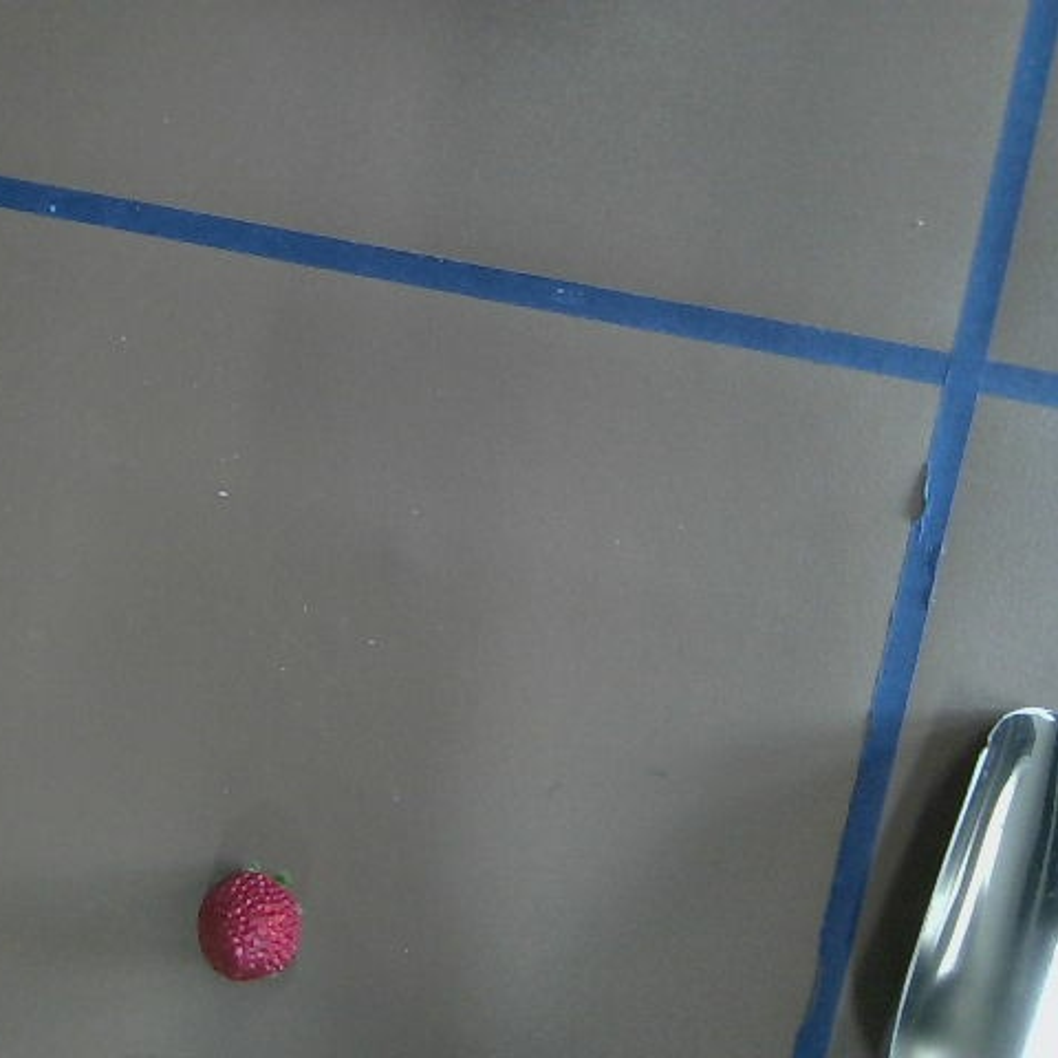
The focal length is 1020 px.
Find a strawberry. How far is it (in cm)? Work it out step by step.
Location: (250, 915)
Endpoints: (199, 924), (300, 924)
Size in the image = 300 − 199 = 101 px
Actual size ≈ 3.0 cm
Depth = focal length × actual size ÷ size in the image = 1020 × 3.0 ÷ 101 = 30.3 cm
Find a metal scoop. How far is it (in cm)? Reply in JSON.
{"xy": [999, 986], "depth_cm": 28.6}
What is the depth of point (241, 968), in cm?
30.0
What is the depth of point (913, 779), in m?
0.306
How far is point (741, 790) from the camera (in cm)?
31.1
